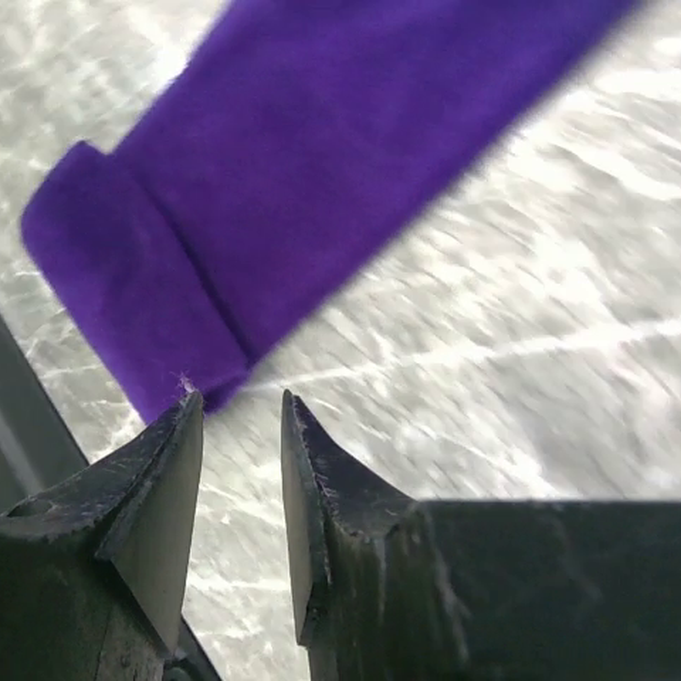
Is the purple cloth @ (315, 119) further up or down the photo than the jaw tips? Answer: Up.
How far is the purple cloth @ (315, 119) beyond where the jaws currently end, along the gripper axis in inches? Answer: About 7.2 inches.
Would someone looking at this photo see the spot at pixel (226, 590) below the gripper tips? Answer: Yes.
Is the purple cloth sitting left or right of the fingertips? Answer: Right.
